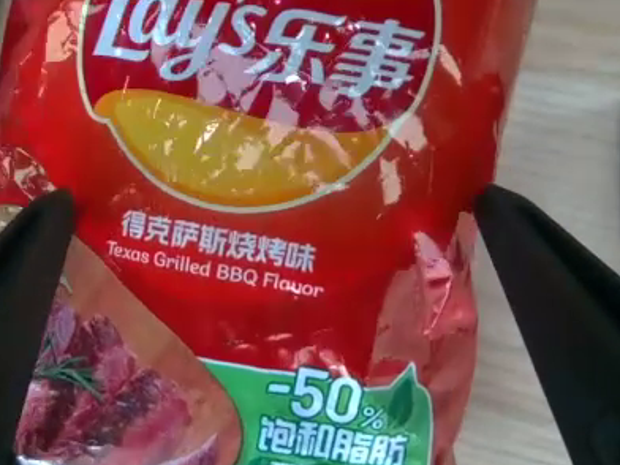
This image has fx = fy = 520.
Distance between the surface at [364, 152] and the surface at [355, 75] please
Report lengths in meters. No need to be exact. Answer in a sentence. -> The direct distance between the surface at [364, 152] and the surface at [355, 75] works out to 0.02 meters.
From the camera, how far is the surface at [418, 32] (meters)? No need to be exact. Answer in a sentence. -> The range from the camera to the surface at [418, 32] is 0.13 meters.
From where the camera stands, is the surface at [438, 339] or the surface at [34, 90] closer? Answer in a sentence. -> Of the surface at [438, 339] and the surface at [34, 90], nearest the camera position is the surface at [34, 90].
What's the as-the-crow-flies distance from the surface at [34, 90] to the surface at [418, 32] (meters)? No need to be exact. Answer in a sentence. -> The distance from the surface at [34, 90] to the surface at [418, 32] is 0.09 meters.
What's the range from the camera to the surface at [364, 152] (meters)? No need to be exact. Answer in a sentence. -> The surface at [364, 152] lies at roughly 0.13 meters from the camera.
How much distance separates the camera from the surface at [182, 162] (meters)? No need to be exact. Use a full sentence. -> The distance between the camera and the surface at [182, 162] comes out to 0.12 meters.
